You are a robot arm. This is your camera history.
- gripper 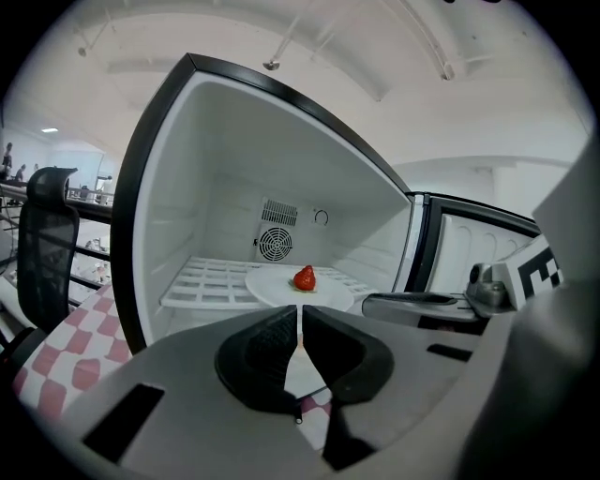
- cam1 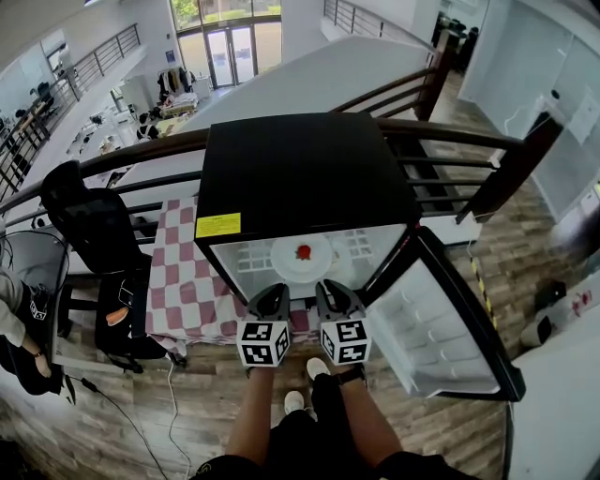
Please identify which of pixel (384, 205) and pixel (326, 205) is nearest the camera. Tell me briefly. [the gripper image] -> Going with pixel (384, 205).
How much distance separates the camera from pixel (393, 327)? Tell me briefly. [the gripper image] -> About 6.1 cm from the camera.
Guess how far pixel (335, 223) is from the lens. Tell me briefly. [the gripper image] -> 40.4 cm.
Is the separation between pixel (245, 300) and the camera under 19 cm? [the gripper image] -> yes
